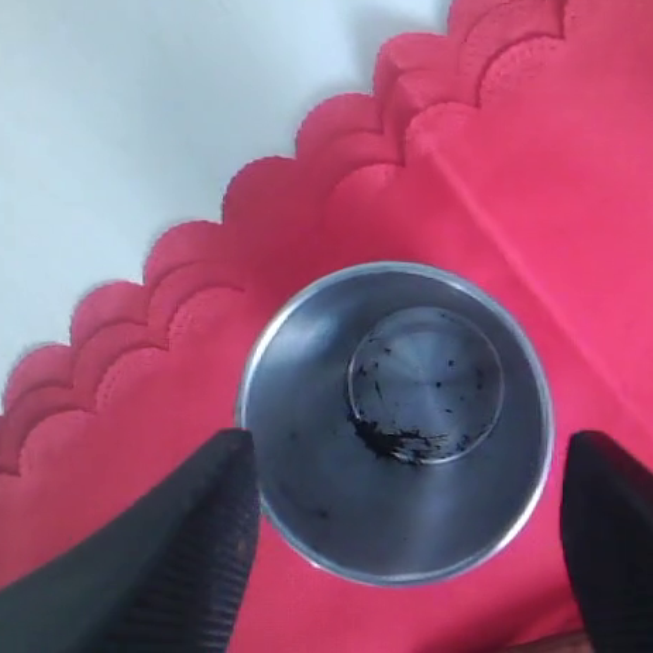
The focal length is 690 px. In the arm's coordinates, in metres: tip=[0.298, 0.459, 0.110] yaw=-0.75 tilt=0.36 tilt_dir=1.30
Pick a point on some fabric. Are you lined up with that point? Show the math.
Fabric: pixel (625, 151)
Where the gripper would land: (467, 369)
Gap right in the picture ≈ 0.052 m
Gap up in the picture ≈ 0.077 m
Picture right, in the arm's axes = (cos(yaw), sin(yaw)) = (cos(-0.75), sin(-0.75)) = (0.732, -0.682)
Picture up, in the arm's axes = (-sin(yaw), cos(yaw)) = (0.682, 0.732)
Move = gap right × picture right + gap up × picture up = 0.052 × (0.732, -0.682) + 0.077 × (0.682, 0.732) = (0.091, 0.021) m
Goal = tip + move = (0.298, 0.459) + (0.091, 0.021) = (0.389, 0.480) m
Length of the move = √(0.091² + 0.021²) = 0.093 m
Lined up (within 0.02 m)? 0.093 ≥ 0.02, so no
